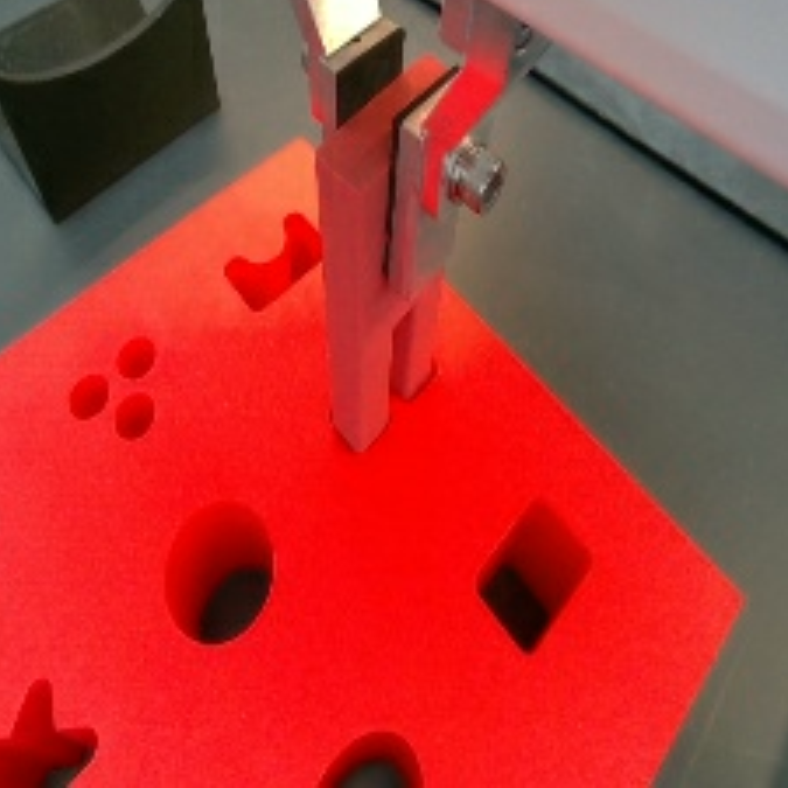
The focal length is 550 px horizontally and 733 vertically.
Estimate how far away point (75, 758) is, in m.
0.176
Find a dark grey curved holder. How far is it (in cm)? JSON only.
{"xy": [85, 89], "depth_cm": 28.8}
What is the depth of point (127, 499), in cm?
18.6
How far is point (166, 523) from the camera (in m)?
0.182
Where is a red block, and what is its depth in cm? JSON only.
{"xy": [478, 597], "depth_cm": 17.2}
